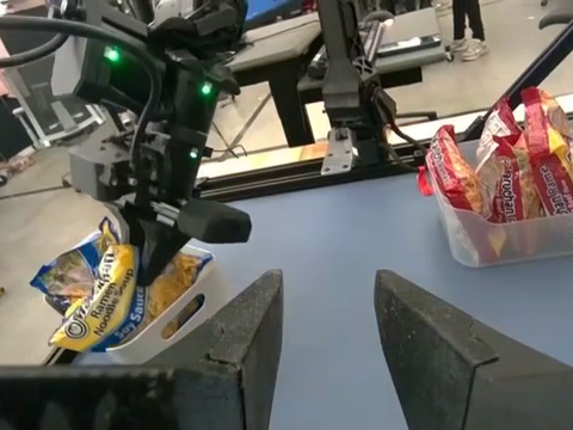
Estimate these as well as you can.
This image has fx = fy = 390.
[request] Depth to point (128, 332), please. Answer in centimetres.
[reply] 36.2
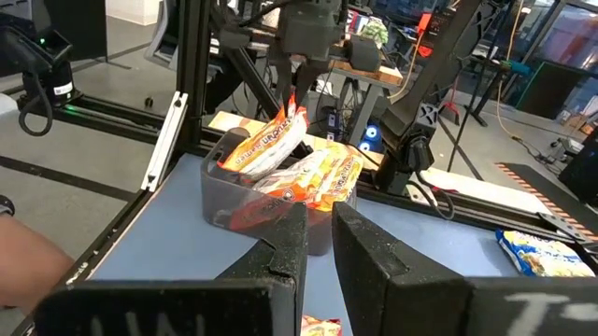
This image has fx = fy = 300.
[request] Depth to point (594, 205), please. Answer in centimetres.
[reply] 258.9
